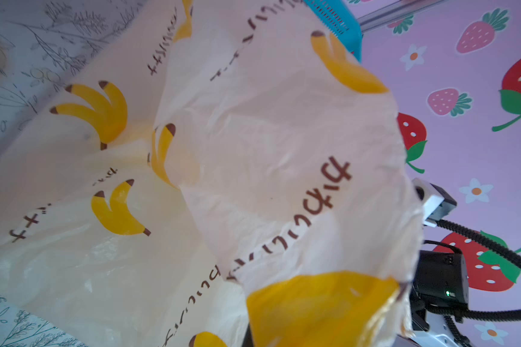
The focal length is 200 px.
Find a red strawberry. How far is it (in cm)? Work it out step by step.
Location: (477, 36)
Opposite edges: (476, 21), (490, 42)
Size in the image = √((490 − 476)² + (42 − 21)²) = 25 px
Physical size ≈ 6.1 cm
Distance from the camera = focal length × physical size ÷ size in the image = 200 × 6.1 ÷ 25 = 48.8 cm
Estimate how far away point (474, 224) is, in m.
0.558
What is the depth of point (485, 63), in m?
0.502
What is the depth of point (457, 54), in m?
0.530
